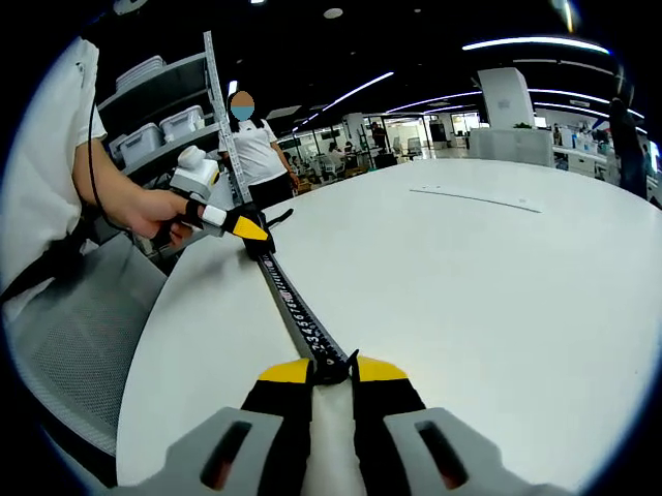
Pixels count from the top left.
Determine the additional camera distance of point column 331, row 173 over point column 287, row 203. It's 440.4cm farther away.
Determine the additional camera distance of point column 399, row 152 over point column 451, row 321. It's 488.9cm farther away.
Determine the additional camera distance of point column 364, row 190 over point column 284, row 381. It's 49.2cm farther away.
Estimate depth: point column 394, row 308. The camera is 16.3cm from point column 394, row 308.
